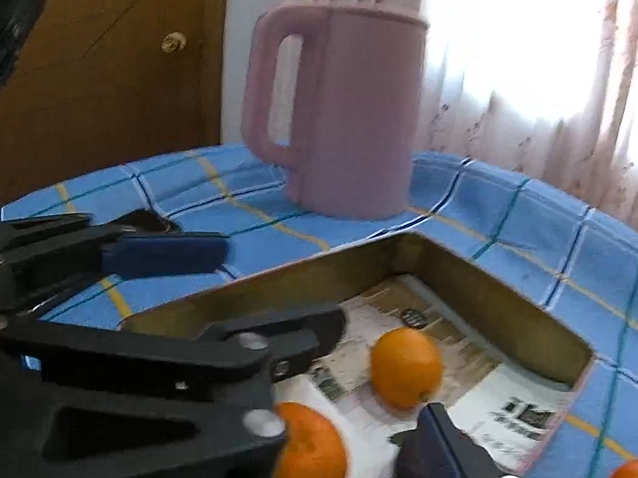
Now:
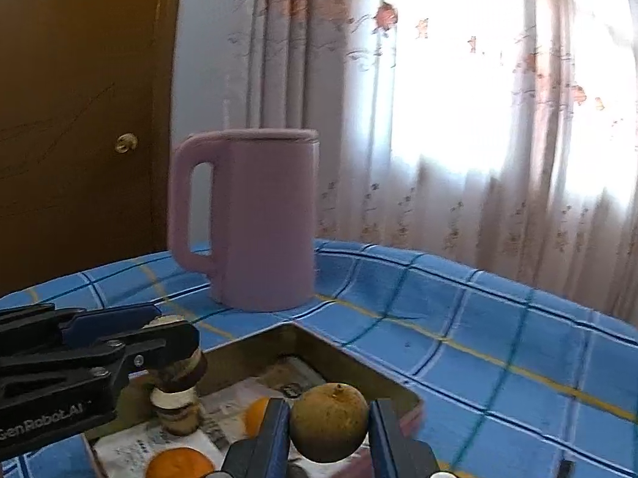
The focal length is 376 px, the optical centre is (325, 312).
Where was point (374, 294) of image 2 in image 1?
[480, 215]
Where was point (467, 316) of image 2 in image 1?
[583, 255]
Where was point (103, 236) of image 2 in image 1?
[142, 141]
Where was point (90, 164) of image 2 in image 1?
[132, 65]
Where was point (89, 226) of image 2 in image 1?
[127, 130]
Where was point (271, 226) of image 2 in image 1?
[374, 118]
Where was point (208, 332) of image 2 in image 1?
[292, 238]
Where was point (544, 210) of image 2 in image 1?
[608, 163]
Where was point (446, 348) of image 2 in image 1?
[565, 287]
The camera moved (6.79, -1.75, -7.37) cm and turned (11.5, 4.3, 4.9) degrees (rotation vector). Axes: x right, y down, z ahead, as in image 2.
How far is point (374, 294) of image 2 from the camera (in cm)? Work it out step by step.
Same point in image 1: (480, 215)
Lens distortion: too large to triangulate
Estimated depth: about 46.7 cm
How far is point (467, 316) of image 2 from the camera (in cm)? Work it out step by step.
Same point in image 1: (583, 255)
Lens distortion: too large to triangulate
Estimated depth: about 40.0 cm
